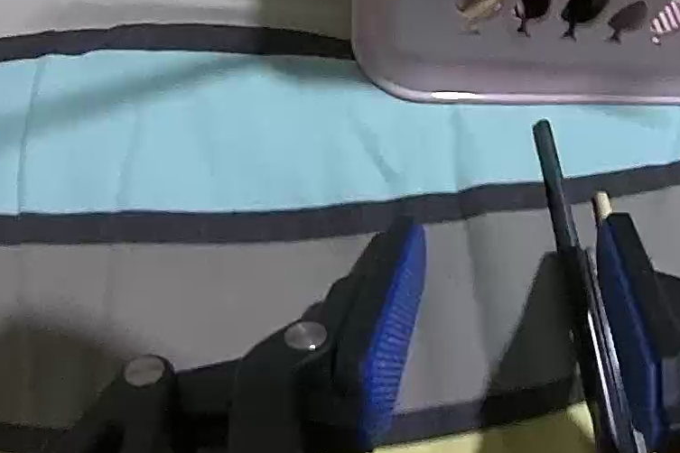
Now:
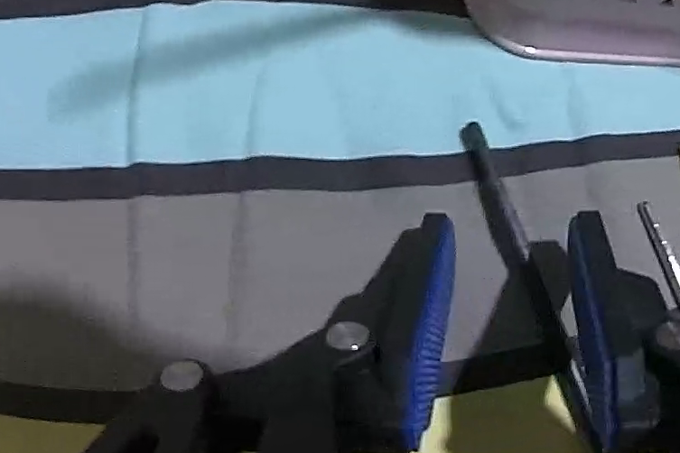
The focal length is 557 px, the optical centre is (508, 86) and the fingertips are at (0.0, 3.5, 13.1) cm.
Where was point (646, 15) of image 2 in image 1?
[547, 51]
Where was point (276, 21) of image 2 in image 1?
[156, 70]
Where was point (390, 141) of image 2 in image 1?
[258, 193]
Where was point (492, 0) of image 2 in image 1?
[375, 41]
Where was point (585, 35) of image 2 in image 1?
[481, 75]
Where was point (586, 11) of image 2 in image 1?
[476, 49]
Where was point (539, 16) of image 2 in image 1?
[424, 57]
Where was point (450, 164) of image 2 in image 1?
[319, 218]
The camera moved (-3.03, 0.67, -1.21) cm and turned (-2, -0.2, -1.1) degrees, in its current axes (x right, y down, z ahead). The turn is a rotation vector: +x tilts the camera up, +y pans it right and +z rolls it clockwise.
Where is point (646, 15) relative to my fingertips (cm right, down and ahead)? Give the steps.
Match in image 1: (547, 51)
Lens distortion: small
Without the rotation = (547, 51) rotated by (2, 0.2, 1.1) degrees = (550, 32)
Shift in x = 550 - 646 = -96 px
Pixels from centre = 550 - 508 = 42 px
Depth = (focal length * move right - pixels from centre * move ahead) / shift = (557 * (-3.03) - 42 * (-1.21)) / (-96) = (-1687.71 - (-50.82)) / (-96) = -1636.89 / (-96) = 17.1 cm
Right of the camera = (x - centre x) * depth / focal length = (646 - 508) * 17.1 / 557 = 4.2 cm
Down from the camera = (y - centre y) * depth / focal length = (15 - 86) * 17.1 / 557 = -2.2 cm
Offset = (right, down, depth) - fingertips = (4.2, -2.2, 17.1) - (0.0, 3.5, 13.1) = (4.2, -5.7, 4.0) cm
Is that point where the fingertips would close? no
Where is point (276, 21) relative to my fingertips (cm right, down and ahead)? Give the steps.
Match in image 1: (156, 70)
Lens distortion: too large to triangulate
Estimated depth ≈ 13.8 cm
Right of the camera ≈ -6.2 cm
Down from the camera ≈ -1.7 cm
Offset = (right, down, depth) - fingertips = (-6.2, -1.7, 13.8) - (0.0, 3.5, 13.1) = (-6.2, -5.2, 0.7) cm
Is that point where the fingertips would close? no
